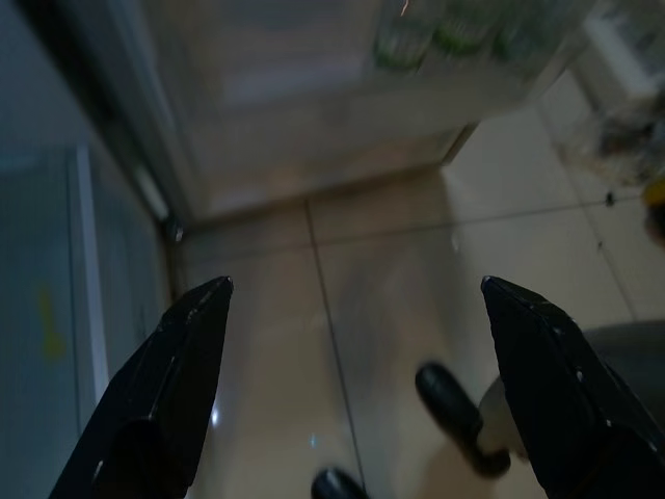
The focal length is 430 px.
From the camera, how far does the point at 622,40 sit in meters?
1.045

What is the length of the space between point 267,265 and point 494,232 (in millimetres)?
443

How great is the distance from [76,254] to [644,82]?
1.200 metres

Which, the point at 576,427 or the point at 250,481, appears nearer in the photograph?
the point at 576,427

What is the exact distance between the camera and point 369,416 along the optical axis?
68.8cm

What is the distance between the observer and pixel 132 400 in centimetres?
6.8

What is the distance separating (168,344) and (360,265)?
0.707 metres

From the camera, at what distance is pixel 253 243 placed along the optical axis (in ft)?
2.588

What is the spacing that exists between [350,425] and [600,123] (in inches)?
33.06

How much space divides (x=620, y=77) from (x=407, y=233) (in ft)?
2.205

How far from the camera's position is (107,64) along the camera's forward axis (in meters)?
0.388

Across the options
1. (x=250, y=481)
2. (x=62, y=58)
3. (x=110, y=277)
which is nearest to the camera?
(x=62, y=58)

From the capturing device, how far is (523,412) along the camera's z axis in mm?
89

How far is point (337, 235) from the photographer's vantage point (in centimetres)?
80.3

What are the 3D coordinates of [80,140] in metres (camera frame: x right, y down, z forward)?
(-0.292, -0.122, 0.481)

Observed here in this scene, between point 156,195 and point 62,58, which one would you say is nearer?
point 62,58

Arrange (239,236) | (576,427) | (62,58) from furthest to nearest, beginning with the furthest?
(239,236) → (62,58) → (576,427)

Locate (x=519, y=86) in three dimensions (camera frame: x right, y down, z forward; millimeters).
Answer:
(206, -181, 477)

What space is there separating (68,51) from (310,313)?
501mm

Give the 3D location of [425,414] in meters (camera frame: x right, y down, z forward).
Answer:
(0.147, 0.276, 0.699)

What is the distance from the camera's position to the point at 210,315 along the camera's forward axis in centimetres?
9.4

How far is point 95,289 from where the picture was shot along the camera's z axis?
16.67 inches

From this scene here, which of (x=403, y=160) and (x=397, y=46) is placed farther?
(x=403, y=160)
